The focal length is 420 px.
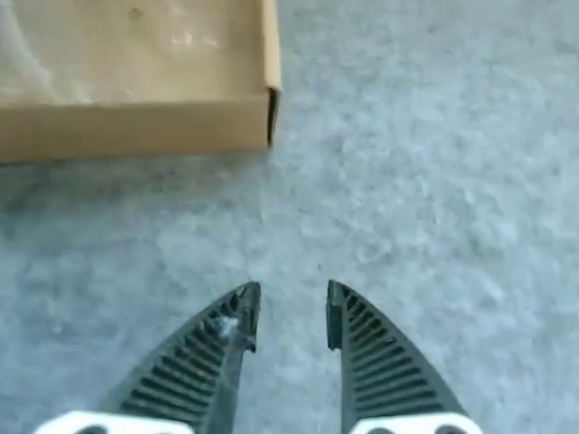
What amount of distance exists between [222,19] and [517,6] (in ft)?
0.58

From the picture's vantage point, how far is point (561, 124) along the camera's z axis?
0.21 metres

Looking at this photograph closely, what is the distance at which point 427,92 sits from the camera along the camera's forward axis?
21.5 centimetres

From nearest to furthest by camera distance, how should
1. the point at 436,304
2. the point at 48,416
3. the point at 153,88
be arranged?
the point at 48,416 → the point at 436,304 → the point at 153,88

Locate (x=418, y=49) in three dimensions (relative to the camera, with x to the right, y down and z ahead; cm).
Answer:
(7.1, -9.2, 22.9)

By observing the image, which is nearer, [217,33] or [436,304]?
[436,304]

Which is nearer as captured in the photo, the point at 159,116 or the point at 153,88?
the point at 159,116

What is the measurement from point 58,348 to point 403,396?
0.417ft

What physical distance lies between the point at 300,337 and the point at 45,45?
0.19 meters

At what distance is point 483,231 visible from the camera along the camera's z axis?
0.593ft

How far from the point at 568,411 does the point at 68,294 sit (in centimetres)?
19.1

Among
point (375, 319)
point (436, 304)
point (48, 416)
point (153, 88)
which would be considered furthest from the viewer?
point (153, 88)

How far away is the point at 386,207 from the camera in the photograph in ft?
0.60

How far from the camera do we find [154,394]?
0.258 feet

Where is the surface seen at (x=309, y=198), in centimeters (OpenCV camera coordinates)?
(0.9, -0.8, 18.4)

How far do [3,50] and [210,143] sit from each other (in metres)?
0.12

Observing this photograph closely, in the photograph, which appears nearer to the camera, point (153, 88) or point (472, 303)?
point (472, 303)

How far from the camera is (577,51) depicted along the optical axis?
0.23m

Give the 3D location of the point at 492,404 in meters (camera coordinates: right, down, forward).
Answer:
(0.074, 0.068, 0.152)

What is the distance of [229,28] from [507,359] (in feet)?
0.68

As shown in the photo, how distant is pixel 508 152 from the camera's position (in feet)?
0.66

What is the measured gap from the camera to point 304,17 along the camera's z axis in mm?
236

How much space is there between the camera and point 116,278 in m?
0.17
